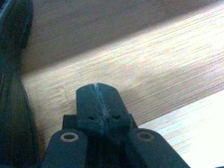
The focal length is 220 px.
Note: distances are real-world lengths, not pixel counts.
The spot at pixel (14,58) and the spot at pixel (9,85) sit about 1.4 inches from each other.
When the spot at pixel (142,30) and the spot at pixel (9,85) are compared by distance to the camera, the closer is the spot at pixel (9,85).
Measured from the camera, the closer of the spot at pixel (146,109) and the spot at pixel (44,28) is the spot at pixel (146,109).
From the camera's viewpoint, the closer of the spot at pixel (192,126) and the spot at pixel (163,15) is the spot at pixel (192,126).
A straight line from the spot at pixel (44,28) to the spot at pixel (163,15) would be 3.4 inches long.
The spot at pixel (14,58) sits 4.7 inches from the camera.
